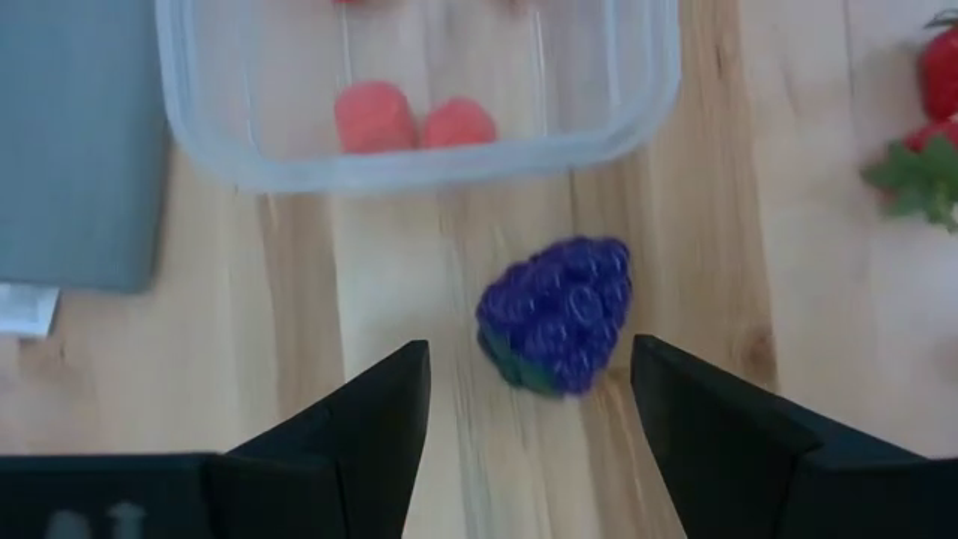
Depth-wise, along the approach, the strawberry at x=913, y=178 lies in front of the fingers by 0.085 m.
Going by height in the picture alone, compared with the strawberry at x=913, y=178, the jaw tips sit lower.
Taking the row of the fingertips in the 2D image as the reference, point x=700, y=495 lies below it.
